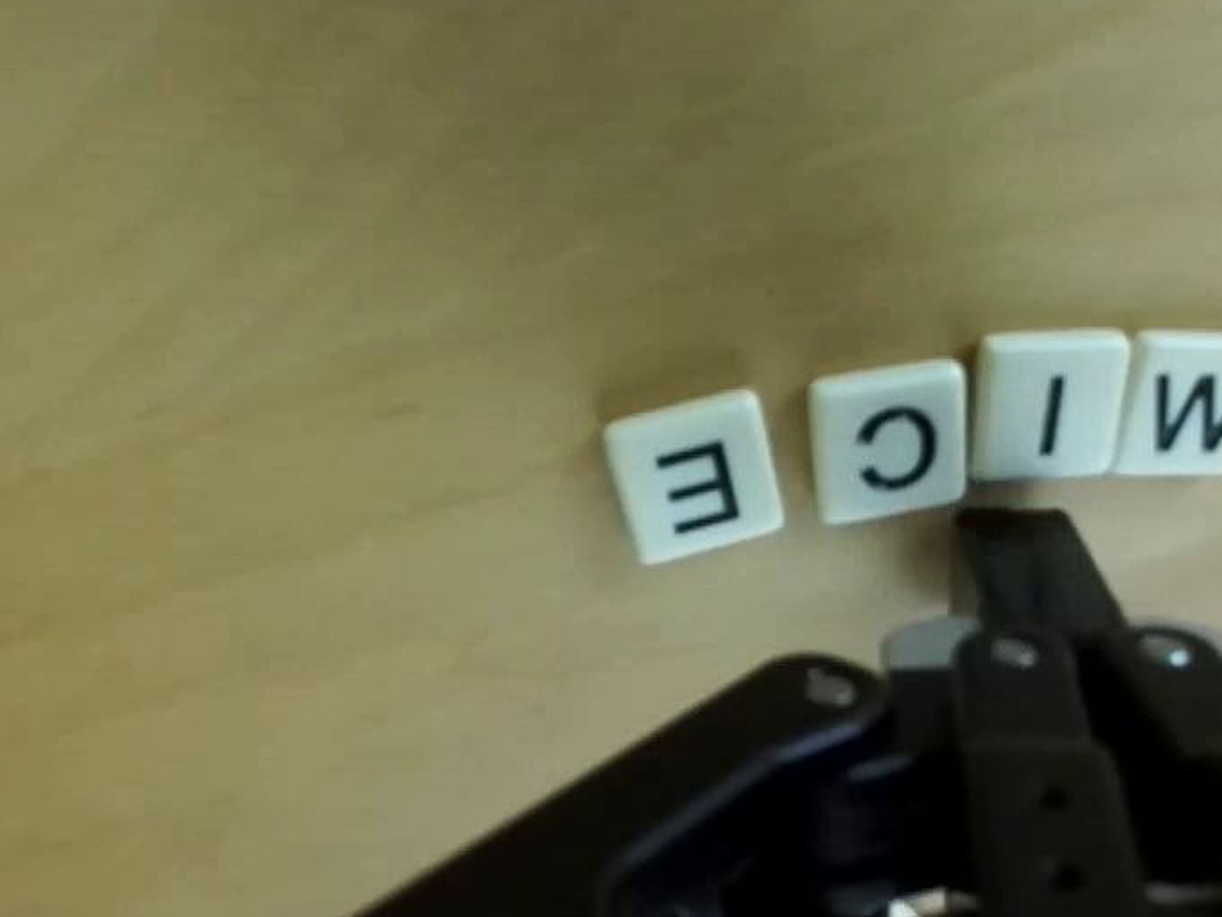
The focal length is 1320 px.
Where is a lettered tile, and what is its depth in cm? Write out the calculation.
Position in the image: (691, 460)
Edge pixels: (620, 496), (771, 458)
Apparent size = √((771 − 620)² + (496 − 458)²) = 156 px
Real size ≈ 1.8 cm
Depth = focal length × real size ÷ apparent size = 1320 × 1.8 ÷ 156 = 15.2 cm
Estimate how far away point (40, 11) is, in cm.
11.9
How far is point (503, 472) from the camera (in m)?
0.152
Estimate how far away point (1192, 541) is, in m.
0.180
